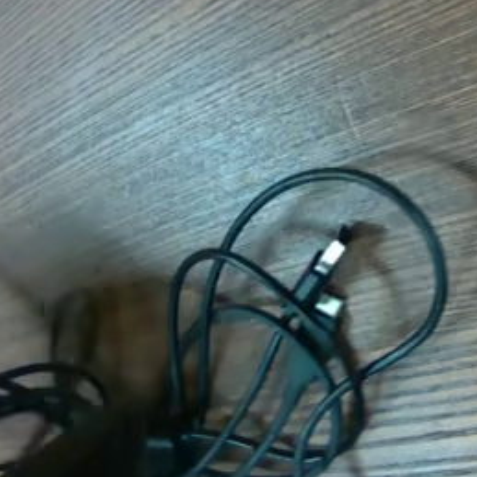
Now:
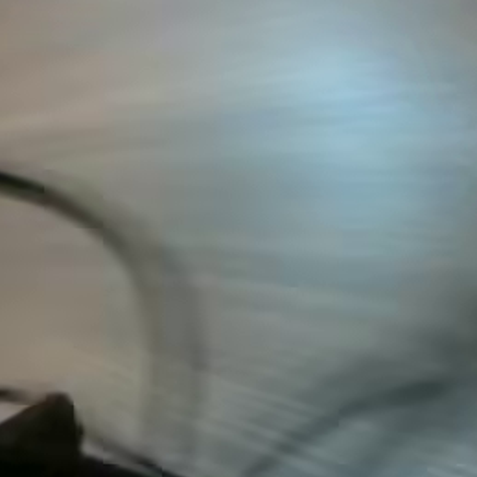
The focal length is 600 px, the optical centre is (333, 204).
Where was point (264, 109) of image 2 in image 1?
out of view
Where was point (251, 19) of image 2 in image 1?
out of view
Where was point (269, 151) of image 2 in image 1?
[3, 217]
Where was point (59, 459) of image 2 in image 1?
on the gripper
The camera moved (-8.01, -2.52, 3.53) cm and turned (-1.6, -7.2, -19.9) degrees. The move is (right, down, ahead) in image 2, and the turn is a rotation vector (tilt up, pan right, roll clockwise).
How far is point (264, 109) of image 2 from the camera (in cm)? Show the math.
Match in image 1: out of view, so can't triangulate
Depth ≈ 25.2 cm
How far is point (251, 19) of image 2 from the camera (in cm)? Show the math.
Match in image 1: out of view, so can't triangulate
Depth ≈ 25.7 cm
